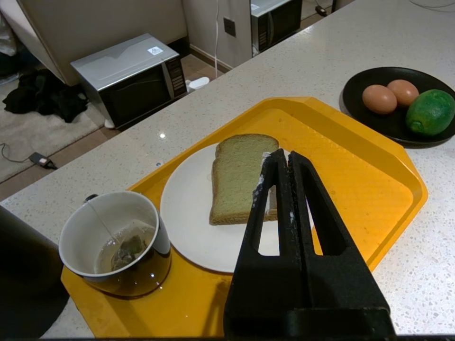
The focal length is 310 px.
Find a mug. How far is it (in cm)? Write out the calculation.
Pixel: (113, 209)
Edges: (76, 210), (166, 275)
Span in the image = √((166 - 76)² + (275 - 210)²) = 111 px
Real span ≈ 11.8 cm
Depth = focal length × real span / span in the image = 310 × 11.8 / 111 = 33.0 cm
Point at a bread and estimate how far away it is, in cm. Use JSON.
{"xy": [240, 150], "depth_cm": 44.4}
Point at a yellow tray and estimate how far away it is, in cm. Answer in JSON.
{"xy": [368, 173], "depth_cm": 45.9}
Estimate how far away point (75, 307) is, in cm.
33.9
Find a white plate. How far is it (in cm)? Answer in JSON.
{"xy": [208, 243], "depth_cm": 38.0}
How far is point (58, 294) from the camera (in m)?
0.334
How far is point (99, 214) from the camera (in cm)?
33.1
